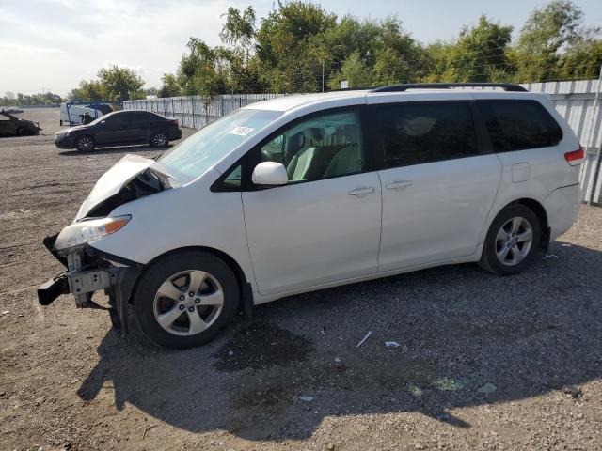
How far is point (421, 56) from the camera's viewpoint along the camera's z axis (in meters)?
30.5

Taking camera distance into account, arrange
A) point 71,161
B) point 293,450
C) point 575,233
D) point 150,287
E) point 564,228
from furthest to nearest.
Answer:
point 71,161, point 575,233, point 564,228, point 150,287, point 293,450

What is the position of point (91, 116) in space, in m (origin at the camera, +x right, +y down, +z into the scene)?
(-13.89, -7.21, 28.59)

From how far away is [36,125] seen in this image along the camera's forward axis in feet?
87.1

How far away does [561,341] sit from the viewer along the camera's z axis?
3.35 meters

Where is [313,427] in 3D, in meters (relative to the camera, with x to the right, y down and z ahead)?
(0.08, 1.20, 2.57)

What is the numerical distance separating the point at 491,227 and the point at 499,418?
2176 mm

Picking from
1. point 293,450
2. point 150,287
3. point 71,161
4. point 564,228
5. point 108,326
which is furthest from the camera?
point 71,161

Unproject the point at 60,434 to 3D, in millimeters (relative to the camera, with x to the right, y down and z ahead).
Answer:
(-1442, 1256, 2586)

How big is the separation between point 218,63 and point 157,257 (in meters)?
26.9

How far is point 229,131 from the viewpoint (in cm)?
387

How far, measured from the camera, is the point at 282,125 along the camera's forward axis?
3480mm

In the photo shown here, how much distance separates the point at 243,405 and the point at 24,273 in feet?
11.7

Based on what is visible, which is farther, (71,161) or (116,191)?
(71,161)

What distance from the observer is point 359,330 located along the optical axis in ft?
11.7

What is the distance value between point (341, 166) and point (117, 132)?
52.9ft

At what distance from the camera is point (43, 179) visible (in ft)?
35.7

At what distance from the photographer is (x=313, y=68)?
23078 millimetres

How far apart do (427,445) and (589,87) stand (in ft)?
23.4

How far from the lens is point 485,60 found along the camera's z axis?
23.6 m

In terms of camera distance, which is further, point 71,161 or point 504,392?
point 71,161

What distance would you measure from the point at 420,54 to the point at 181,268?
32743 millimetres
